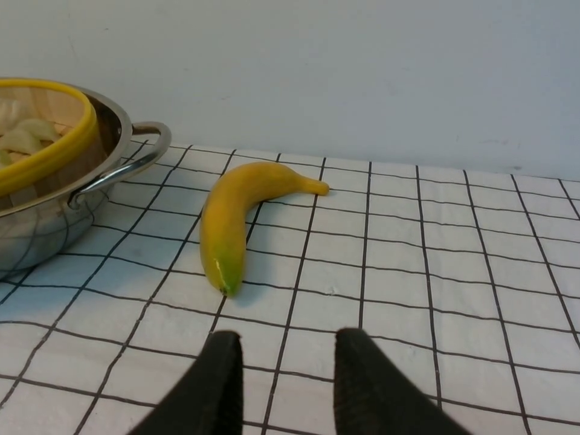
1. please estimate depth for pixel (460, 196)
That's 20.8 inches.
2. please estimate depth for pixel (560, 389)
That's 13.1 inches.
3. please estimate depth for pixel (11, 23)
That's 22.2 inches.
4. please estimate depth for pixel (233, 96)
That's 22.5 inches.
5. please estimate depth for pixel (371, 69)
That's 21.2 inches.
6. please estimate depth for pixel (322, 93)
That's 21.9 inches.
